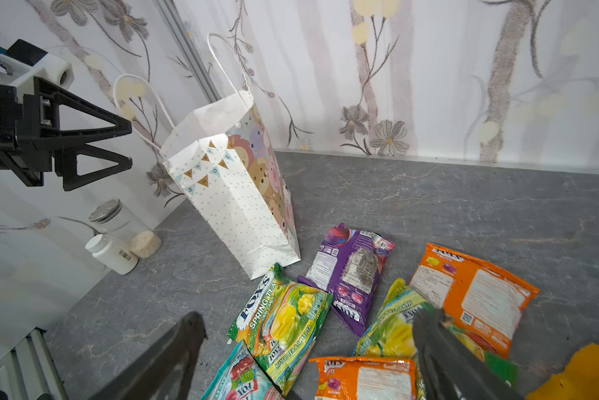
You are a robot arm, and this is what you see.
Which side should I shove the orange packet at <482, 295> from, left or right, so it slides out of the frame across the closer side edge?
left

Would panning the wrist camera slightly right bring the orange packet at <482, 295> nearer the image centre?
yes

